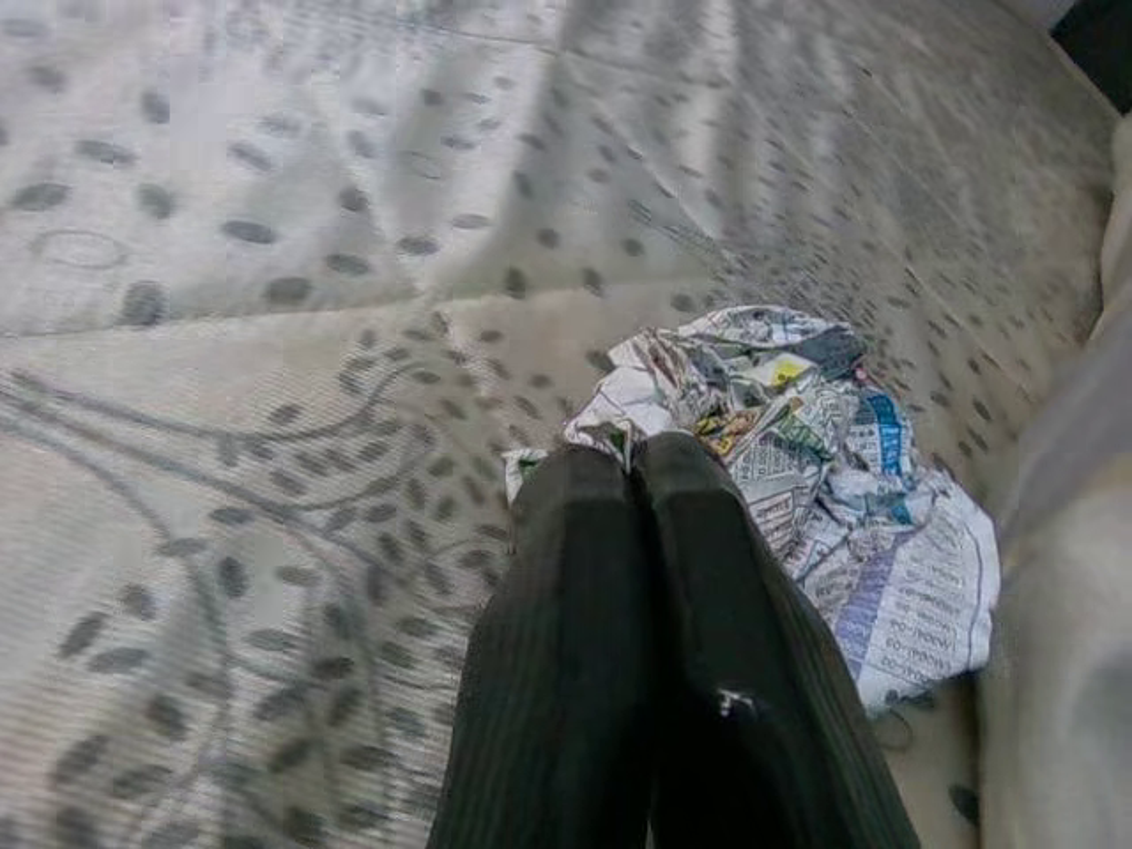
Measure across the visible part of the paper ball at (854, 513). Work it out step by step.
Actual size ≈ 8.1 cm
Edges: (650, 331), (989, 634)
Size in the image = √((989 - 650)² + (634 - 331)²) = 455 px
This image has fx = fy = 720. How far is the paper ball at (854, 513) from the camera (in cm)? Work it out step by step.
Distance from the camera = focal length · actual size / size in the image = 720 · 8.1 / 455 = 12.8 cm
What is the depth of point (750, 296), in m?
0.181
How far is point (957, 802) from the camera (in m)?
0.114
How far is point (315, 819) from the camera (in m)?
0.077
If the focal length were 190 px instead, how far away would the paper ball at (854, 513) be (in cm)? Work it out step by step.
Distance from the camera = focal length · actual size / size in the image = 190 · 8.1 / 455 = 3.4 cm
